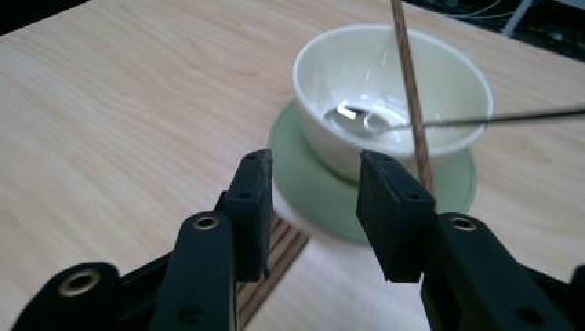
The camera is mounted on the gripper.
proximity winner the surface at (173, 175) vs the surface at (348, 19)	The surface at (173, 175)
lens-to-surface at (439, 76) distance	216 millimeters
range the surface at (213, 173) to the surface at (359, 235)	113 millimeters
the surface at (213, 173) distance from viewpoint	223 millimeters
